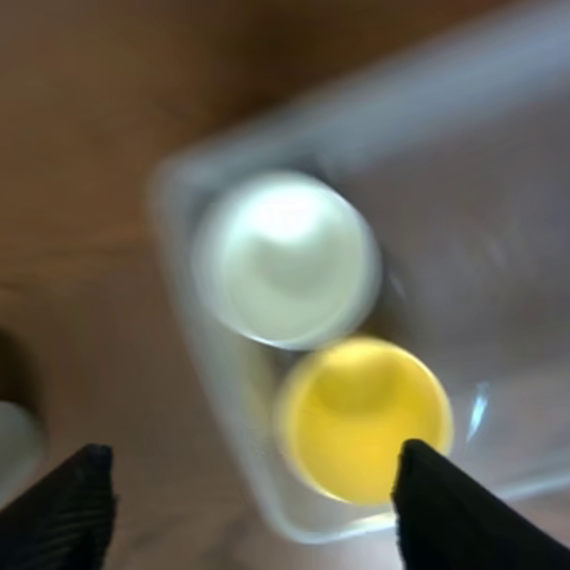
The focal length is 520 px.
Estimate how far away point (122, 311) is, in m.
0.342
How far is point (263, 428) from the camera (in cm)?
33.3
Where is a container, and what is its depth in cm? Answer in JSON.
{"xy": [529, 151], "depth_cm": 29.3}
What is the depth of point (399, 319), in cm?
31.3
